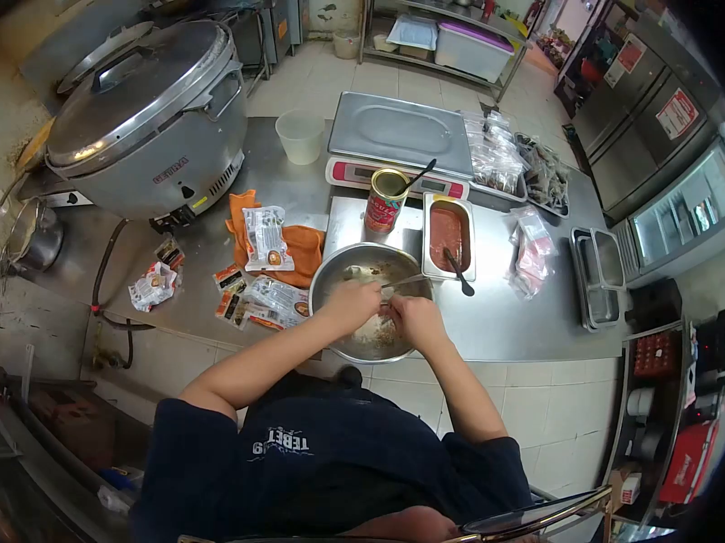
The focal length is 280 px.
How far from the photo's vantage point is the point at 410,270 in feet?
1.74

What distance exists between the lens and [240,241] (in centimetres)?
58.8

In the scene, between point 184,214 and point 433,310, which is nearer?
point 433,310

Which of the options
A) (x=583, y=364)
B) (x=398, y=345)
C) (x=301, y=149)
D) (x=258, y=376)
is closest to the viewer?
(x=258, y=376)

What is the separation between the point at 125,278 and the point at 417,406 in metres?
1.12

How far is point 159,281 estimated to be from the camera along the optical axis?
518mm

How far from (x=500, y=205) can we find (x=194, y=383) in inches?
30.48

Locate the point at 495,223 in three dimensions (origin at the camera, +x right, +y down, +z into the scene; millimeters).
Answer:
(353, -127, 673)

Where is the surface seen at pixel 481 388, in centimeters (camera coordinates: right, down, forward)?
(18.6, 17.6, 37.4)

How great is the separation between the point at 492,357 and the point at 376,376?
80.3 centimetres

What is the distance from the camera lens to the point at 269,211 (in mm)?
592

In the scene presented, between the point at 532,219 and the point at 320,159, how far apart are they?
1.959 feet

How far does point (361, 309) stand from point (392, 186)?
0.773 ft

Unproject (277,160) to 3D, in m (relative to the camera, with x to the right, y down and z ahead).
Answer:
(-0.233, -0.312, 0.713)

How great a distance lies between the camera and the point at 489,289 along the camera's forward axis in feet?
2.03

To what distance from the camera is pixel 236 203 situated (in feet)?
2.00

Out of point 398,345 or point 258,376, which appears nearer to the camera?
point 258,376

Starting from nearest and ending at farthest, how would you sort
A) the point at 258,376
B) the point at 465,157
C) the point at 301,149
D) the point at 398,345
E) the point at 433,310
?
1. the point at 258,376
2. the point at 433,310
3. the point at 398,345
4. the point at 465,157
5. the point at 301,149

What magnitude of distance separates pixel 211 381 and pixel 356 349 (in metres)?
0.27

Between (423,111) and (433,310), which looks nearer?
(433,310)

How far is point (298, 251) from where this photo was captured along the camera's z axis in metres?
0.62

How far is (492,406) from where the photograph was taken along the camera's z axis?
0.36 m

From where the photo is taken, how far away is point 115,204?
1.400 ft
